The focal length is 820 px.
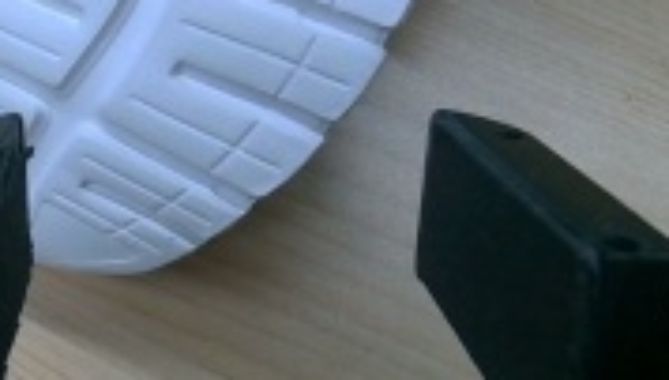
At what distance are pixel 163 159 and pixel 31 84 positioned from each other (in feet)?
0.102

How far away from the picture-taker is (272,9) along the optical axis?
146mm

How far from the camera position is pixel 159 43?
14.7 centimetres

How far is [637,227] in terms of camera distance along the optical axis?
0.270 ft

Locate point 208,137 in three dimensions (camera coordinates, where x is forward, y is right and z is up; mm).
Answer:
(150, -23, 10)

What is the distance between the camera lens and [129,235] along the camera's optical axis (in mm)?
158

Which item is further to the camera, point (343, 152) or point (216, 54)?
point (343, 152)

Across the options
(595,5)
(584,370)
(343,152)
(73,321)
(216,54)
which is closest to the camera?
(584,370)

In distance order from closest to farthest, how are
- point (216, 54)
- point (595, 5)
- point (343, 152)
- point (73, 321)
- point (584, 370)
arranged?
point (584, 370), point (216, 54), point (73, 321), point (343, 152), point (595, 5)

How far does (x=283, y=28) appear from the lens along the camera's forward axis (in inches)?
5.72

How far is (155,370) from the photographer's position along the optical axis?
185 mm

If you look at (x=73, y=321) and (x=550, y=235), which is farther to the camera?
(x=73, y=321)

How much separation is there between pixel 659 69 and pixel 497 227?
0.490ft

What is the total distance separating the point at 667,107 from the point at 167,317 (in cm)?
13.2

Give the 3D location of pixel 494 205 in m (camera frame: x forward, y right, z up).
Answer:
(0.092, 0.016, -0.001)

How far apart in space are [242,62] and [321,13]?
0.054 ft

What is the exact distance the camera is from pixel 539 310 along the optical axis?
0.085 meters

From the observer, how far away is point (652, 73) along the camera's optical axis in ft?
0.731

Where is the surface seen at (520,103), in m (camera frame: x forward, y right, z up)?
(0.216, 0.044, 0.022)

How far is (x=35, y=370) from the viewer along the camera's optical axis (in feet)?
0.596

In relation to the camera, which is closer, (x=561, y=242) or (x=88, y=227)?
(x=561, y=242)

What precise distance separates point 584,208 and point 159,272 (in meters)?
0.126

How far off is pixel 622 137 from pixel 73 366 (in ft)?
0.466
